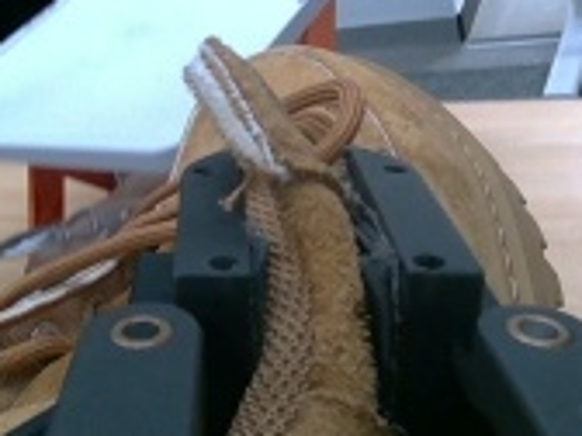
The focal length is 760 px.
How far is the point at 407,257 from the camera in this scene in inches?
3.09

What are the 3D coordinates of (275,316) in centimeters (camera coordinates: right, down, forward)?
(-0.2, 1.1, 8.4)

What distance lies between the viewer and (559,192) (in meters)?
0.497

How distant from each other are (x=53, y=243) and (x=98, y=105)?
110 millimetres

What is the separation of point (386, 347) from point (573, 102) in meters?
0.531

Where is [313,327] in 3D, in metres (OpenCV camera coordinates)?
(0.002, 0.012, 0.083)

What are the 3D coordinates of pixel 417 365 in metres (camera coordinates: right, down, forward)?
(0.013, 0.015, 0.079)

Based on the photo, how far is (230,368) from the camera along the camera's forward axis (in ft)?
0.257

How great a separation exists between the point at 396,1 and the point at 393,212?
191.9cm

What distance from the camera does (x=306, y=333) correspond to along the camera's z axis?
3.24 inches

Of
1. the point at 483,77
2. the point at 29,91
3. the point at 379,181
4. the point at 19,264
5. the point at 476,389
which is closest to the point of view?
the point at 476,389

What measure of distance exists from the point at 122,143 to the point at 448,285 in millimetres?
295

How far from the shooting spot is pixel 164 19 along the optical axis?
46.7cm

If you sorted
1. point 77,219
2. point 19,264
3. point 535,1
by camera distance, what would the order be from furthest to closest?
point 535,1
point 19,264
point 77,219

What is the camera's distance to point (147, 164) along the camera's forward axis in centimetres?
34.6

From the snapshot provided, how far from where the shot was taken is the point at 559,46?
1.704 meters

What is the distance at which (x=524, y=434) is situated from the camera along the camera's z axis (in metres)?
0.064

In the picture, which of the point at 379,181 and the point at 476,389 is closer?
the point at 476,389

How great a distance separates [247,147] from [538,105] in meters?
0.515

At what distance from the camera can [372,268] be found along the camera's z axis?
0.280 feet

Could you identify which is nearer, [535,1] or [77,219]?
[77,219]

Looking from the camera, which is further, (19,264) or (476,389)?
(19,264)
